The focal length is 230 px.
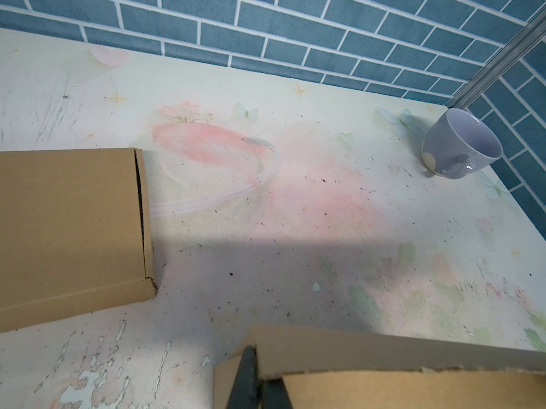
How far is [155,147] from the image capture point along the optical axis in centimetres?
30.9

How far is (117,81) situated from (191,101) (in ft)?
0.361

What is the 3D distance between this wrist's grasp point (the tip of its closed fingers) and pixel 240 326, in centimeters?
15.6

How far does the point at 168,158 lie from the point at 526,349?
0.569 metres

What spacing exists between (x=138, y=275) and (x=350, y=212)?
0.298m

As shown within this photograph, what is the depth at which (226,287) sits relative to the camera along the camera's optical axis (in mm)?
246

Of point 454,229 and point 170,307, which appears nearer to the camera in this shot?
point 170,307

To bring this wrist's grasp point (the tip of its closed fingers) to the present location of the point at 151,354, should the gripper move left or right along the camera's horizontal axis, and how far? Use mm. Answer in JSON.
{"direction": "left", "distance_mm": 105}

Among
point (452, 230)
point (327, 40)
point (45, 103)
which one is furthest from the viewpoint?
point (327, 40)

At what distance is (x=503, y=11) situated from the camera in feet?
1.799

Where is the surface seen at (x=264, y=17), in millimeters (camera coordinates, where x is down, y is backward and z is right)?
(-312, -440, -19)

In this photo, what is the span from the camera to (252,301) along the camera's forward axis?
248mm

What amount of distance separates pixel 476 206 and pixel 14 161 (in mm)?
707

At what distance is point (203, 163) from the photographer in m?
0.323

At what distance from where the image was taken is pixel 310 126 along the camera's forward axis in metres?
0.444

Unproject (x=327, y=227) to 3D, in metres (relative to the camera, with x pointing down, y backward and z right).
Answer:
(0.033, -0.336, 0.077)

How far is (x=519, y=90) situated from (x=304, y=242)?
27.18 inches

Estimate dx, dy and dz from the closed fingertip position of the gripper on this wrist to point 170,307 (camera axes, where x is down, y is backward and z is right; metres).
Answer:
(0.039, -0.129, -0.096)

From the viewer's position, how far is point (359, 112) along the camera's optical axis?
1.715ft

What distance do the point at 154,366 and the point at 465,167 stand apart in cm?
52.4

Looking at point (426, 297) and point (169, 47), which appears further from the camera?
point (169, 47)

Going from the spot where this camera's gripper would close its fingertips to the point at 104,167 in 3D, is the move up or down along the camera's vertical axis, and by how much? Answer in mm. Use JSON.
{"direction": "up", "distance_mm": 94}

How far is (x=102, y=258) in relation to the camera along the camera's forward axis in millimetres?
185

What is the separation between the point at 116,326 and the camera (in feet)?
0.641

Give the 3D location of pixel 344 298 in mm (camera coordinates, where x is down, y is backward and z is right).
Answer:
(111, -287, 89)

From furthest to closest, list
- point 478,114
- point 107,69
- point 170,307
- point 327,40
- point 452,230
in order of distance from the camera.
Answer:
point 478,114 → point 327,40 → point 452,230 → point 107,69 → point 170,307

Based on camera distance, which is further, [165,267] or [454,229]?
[454,229]
